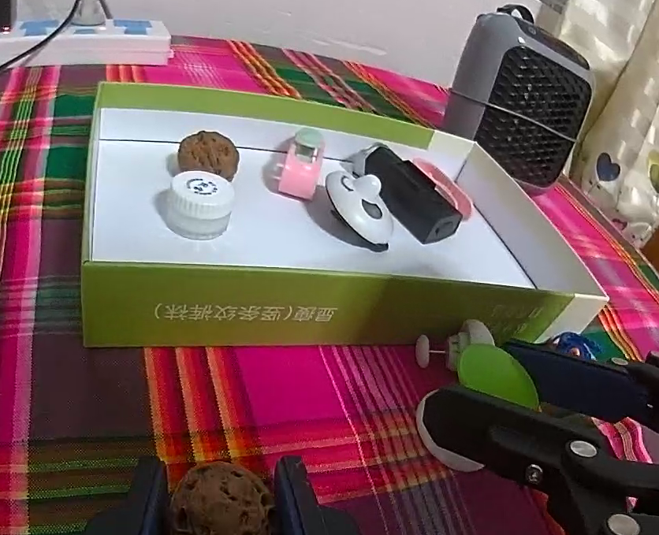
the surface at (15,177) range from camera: 7.5 inches
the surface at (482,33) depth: 12.0 inches
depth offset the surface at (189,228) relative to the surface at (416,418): 1.1 inches
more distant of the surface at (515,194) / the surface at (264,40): the surface at (264,40)
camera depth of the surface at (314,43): 22.9 inches
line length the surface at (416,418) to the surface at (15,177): 8.0 inches
